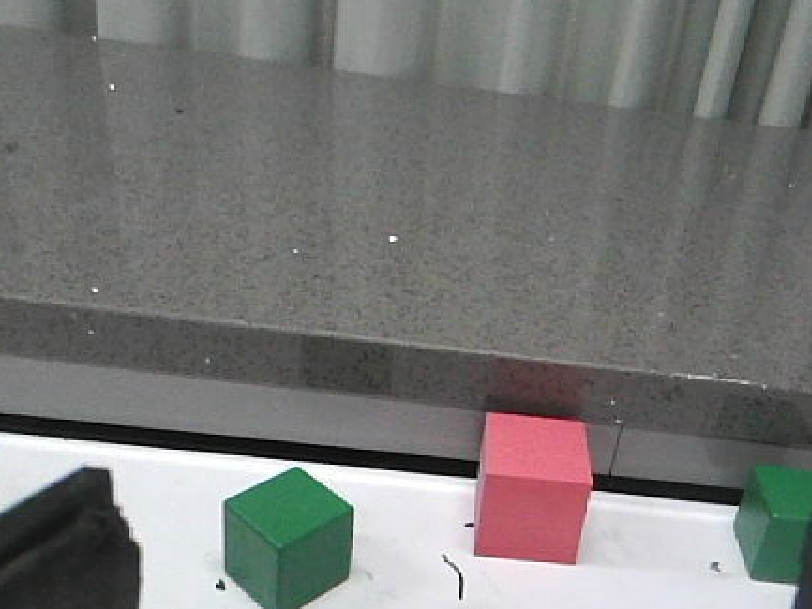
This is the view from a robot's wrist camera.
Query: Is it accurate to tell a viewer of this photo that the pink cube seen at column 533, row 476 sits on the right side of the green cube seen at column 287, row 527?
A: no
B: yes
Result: B
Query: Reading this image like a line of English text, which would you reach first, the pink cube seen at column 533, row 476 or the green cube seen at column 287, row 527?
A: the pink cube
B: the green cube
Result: B
